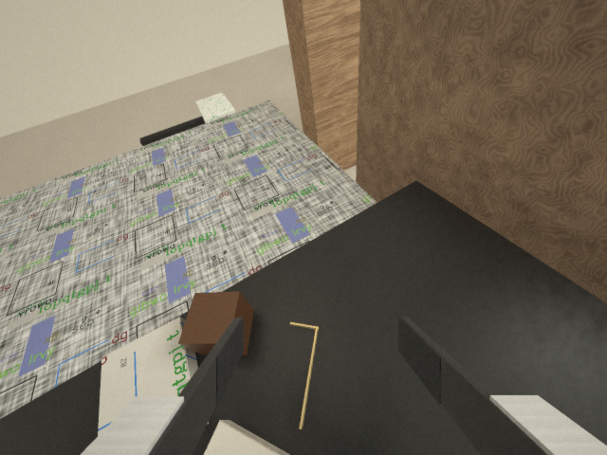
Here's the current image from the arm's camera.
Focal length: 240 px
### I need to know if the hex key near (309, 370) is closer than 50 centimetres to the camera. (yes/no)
yes

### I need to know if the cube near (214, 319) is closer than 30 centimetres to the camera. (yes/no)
yes

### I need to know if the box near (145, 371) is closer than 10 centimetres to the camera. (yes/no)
no

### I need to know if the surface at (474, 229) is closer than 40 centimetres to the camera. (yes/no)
yes

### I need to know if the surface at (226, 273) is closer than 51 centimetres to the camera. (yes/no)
yes

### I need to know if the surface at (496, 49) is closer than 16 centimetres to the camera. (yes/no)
no

